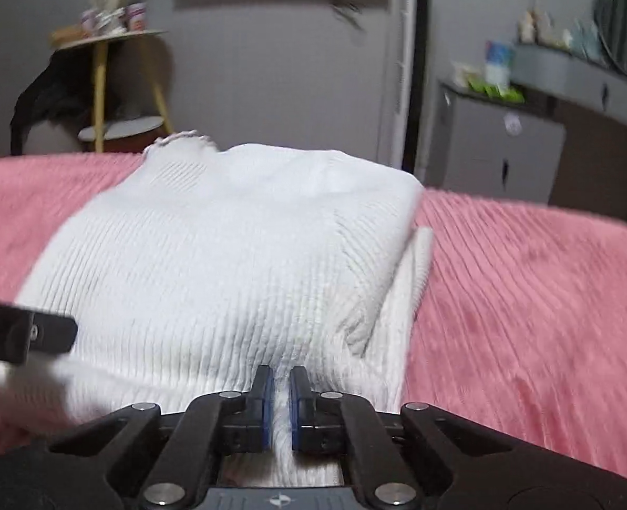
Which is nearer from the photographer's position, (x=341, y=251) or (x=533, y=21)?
(x=341, y=251)

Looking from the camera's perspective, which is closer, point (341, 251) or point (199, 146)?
point (341, 251)

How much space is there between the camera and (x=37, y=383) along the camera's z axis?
12.7 centimetres

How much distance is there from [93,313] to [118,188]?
0.14 metres

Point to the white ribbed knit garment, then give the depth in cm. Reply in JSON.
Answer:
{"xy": [222, 268], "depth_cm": 16.4}

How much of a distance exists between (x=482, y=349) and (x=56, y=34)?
5.832ft

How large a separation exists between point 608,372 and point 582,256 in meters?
0.15

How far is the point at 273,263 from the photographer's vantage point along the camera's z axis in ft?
0.54

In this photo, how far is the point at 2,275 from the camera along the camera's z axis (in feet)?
0.73

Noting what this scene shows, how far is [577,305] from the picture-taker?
0.23 metres

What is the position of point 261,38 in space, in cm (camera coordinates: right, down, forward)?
(-20.8, -96.7, 154.3)

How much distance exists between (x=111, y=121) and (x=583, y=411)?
1940 millimetres

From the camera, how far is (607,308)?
229 mm

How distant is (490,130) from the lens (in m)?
1.14

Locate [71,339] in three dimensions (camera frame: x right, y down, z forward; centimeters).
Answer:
(-9.7, 3.3, 13.3)

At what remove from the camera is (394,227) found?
0.19m

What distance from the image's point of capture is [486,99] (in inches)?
43.62

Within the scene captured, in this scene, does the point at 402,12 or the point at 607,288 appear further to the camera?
the point at 402,12
